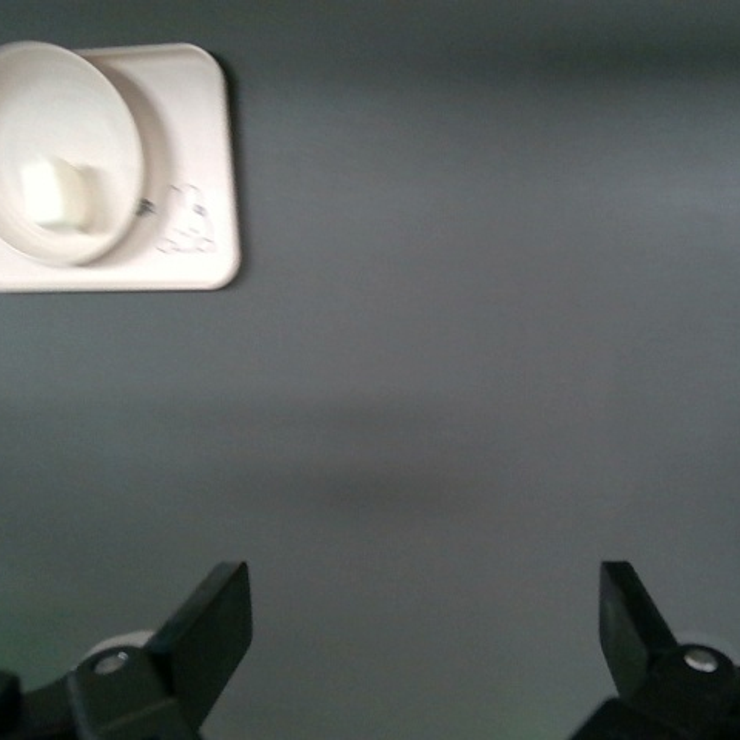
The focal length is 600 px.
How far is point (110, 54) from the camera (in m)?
0.55
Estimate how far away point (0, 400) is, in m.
0.65
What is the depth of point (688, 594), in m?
0.58
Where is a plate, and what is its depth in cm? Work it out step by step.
Pixel: (33, 104)
Edge pixels: (50, 45), (50, 262)
Size in the image = 262 - 45 = 217 px
Physical size ≈ 20.1 cm
Depth = focal length × physical size / size in the image = 600 × 20.1 / 217 = 55.6 cm
